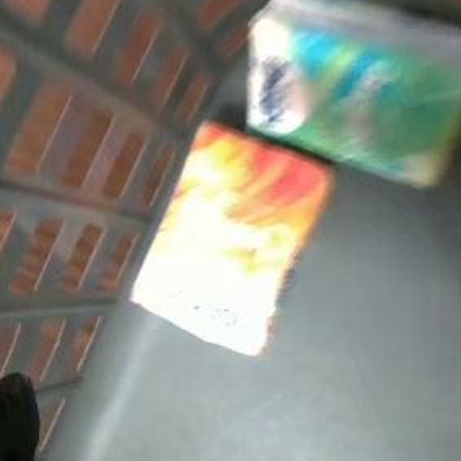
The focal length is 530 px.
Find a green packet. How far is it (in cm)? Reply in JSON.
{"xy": [365, 72], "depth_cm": 16.6}
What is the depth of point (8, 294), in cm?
15.4
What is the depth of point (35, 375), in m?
0.18
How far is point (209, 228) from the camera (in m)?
0.19
